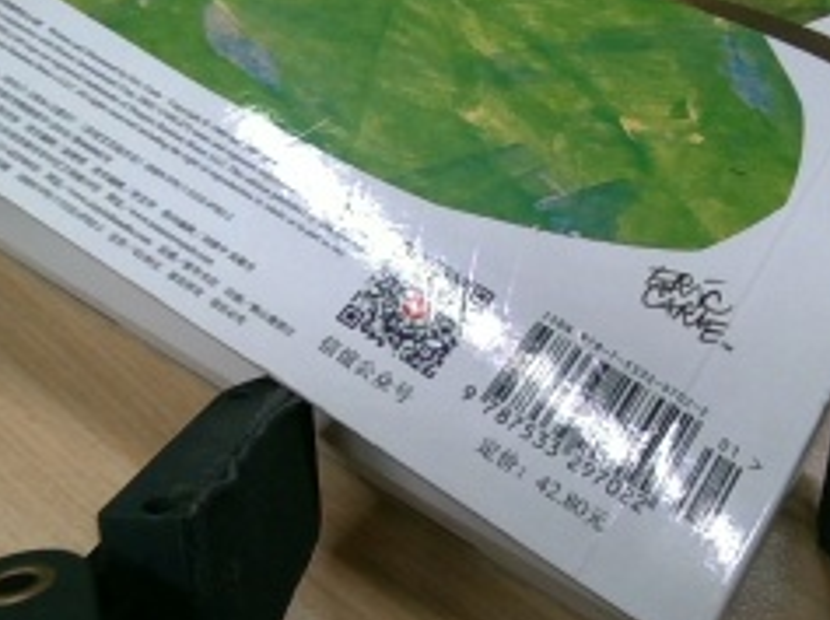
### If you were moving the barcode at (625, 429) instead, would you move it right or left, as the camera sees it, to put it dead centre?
Left

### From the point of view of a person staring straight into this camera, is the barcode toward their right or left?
Left

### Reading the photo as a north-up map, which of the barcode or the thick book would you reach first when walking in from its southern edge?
The barcode

